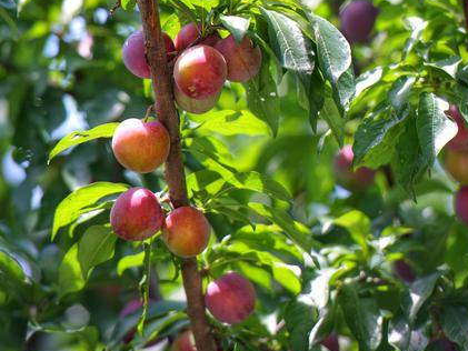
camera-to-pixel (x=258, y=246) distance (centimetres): 126.0
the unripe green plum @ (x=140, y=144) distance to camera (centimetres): 107.6
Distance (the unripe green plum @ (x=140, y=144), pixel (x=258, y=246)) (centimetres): 22.7
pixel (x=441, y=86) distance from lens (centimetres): 119.1
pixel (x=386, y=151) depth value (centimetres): 119.3
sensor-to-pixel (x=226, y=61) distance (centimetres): 108.7
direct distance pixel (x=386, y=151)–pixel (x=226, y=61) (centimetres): 18.5
